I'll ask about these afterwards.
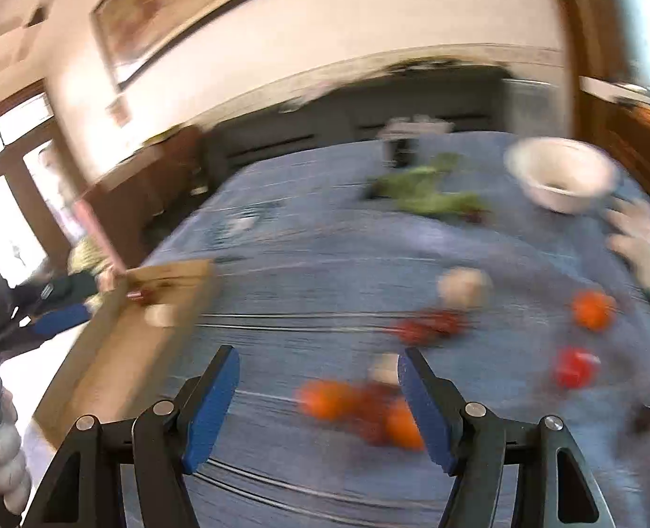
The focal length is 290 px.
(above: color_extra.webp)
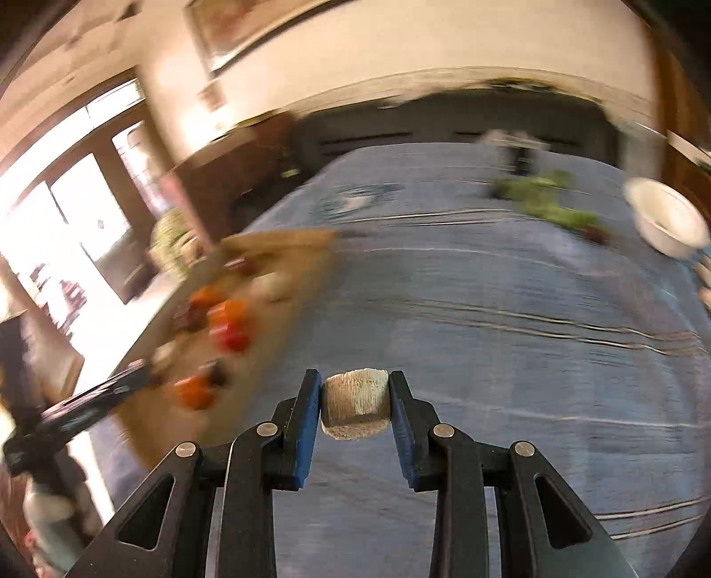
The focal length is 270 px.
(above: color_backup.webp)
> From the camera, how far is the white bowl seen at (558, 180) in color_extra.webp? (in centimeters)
That's 30.3 cm.
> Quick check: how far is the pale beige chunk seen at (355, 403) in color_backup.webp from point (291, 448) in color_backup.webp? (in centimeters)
approx 3.7 cm
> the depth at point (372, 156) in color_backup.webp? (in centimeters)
I'd say 57.2 cm.
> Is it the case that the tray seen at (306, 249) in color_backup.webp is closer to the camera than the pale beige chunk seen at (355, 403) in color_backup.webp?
no
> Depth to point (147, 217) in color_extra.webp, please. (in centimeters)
Close to 142.6 cm.
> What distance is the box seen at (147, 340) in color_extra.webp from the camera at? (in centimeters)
Depth: 30.3 cm.
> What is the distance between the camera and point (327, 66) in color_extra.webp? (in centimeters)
129.3 cm or so.
